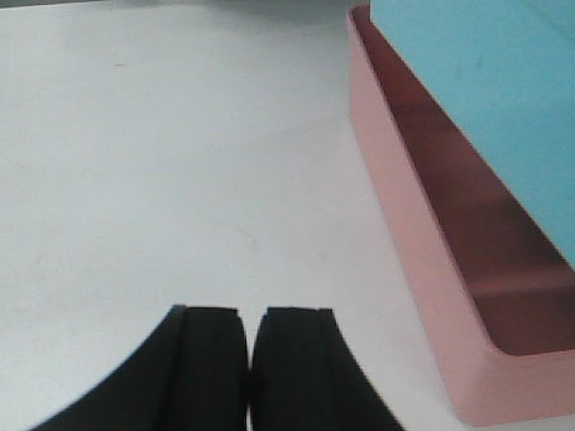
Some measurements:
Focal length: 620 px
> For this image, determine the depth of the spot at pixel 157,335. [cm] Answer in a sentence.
The distance from the camera to the spot at pixel 157,335 is 9.8 cm.
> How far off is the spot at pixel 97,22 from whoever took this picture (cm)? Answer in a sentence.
The spot at pixel 97,22 sits 70.8 cm from the camera.
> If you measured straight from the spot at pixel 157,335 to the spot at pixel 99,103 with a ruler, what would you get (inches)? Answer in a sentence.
Measured point to point, the spot at pixel 157,335 and the spot at pixel 99,103 are 21.5 in apart.
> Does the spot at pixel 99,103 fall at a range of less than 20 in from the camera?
no
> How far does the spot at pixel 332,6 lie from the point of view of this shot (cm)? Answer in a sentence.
From the viewpoint of this photo, the spot at pixel 332,6 is 71.4 cm away.
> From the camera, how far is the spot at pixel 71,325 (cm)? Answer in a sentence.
Seen from the camera, the spot at pixel 71,325 lies at a depth of 42.2 cm.
